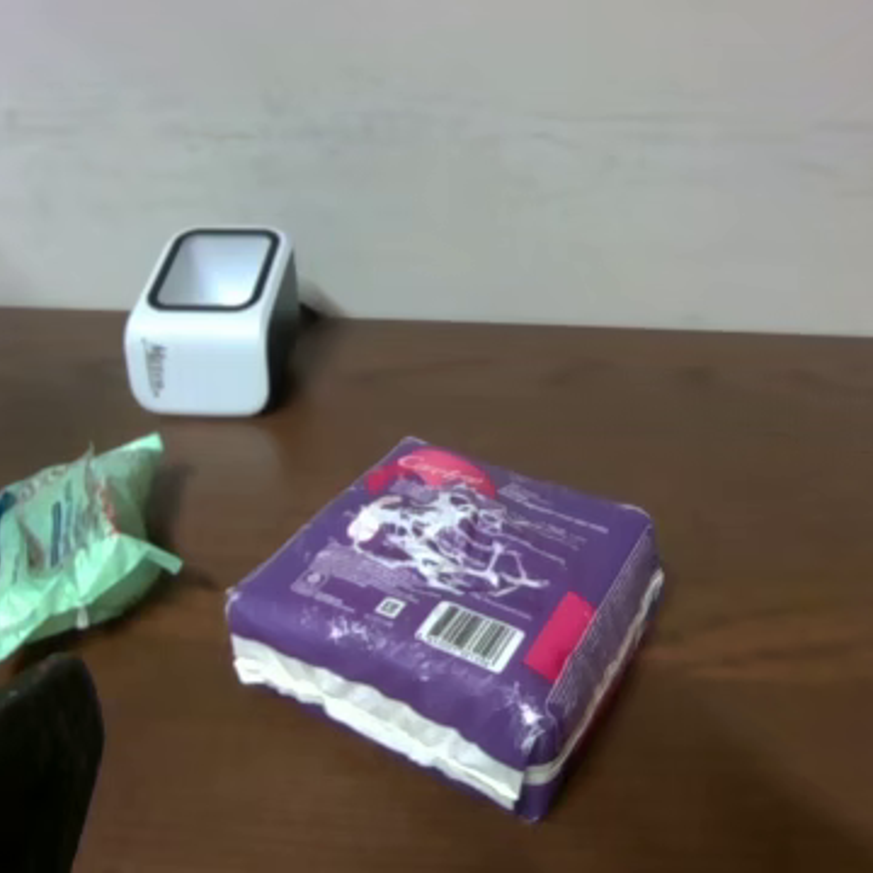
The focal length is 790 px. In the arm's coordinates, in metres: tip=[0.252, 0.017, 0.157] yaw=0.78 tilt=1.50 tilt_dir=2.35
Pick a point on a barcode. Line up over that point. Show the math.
Barcode: at (476, 638)
Spot straight below the gripper: below the picture
Gap right in the picture ≈ -0.004 m
Gap up in the picture ≈ 0.121 m
Picture right, in the arm's axes = (cos(yaw), sin(yaw)) = (cos(0.78), sin(0.78)) = (0.711, 0.703)
Picture up, in the arm's axes = (-sin(yaw), cos(yaw)) = (-0.703, 0.711)
Move = gap right · picture right + gap up · picture up = -0.004 · (0.711, 0.703) + 0.121 · (-0.703, 0.711) = (-0.088, 0.083) m
Target = tip + move = (0.252, 0.017) + (-0.088, 0.083) = (0.164, 0.100) m
Distance to move = √((-0.088)² + 0.083²) = 0.121 m
Already lined up (within 0.02 m)? 0.121 ≥ 0.02, so no
